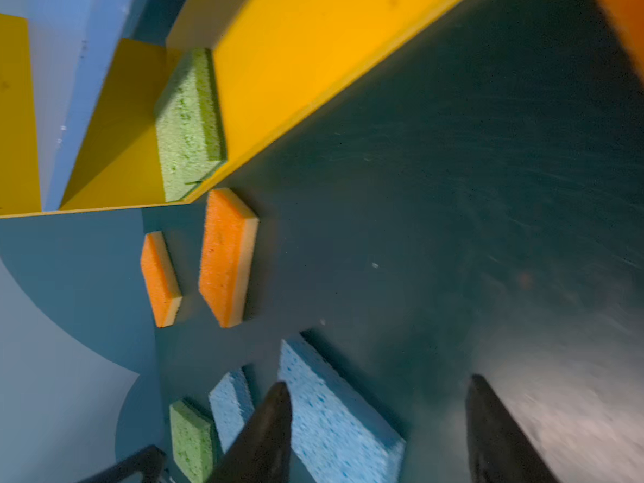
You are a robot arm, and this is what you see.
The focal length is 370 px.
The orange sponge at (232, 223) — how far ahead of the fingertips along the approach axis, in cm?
The orange sponge at (232, 223) is 23.4 cm ahead.
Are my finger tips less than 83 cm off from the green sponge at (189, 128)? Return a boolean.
true
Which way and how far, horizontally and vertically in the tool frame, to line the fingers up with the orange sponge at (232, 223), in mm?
In gripper coordinates, pointing the fingers straight at the orange sponge at (232, 223) calls for a shift of 125 mm to the left and 91 mm down.
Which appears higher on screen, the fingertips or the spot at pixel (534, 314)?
The spot at pixel (534, 314) is higher in the picture.
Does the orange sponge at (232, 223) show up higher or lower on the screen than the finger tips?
In the photo, the orange sponge at (232, 223) appears higher than the finger tips.
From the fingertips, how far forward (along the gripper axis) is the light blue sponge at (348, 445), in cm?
I'd say 8.8 cm.
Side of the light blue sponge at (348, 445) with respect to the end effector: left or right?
left
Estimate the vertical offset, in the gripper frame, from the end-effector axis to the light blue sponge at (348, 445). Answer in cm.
The up/down offset of the light blue sponge at (348, 445) from the tool axis, in gripper coordinates, is 16.7 cm down.
